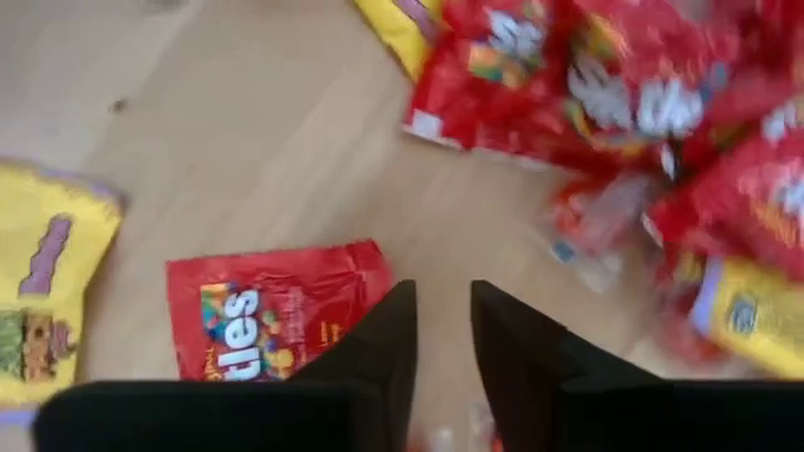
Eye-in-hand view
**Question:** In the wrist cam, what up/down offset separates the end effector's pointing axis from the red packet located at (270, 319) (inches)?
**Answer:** In the wrist camera image, the vertical offset of the red packet located at (270, 319) from the gripper's pointing line is 0.6 inches down.

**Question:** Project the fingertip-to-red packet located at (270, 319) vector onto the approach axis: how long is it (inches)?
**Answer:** The approach depth from the fingertips to the red packet located at (270, 319) is about 0.6 inches.

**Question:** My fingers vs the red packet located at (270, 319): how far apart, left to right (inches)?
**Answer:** The left-right offset of the red packet located at (270, 319) with respect to the end effector is 2.1 inches to the left.

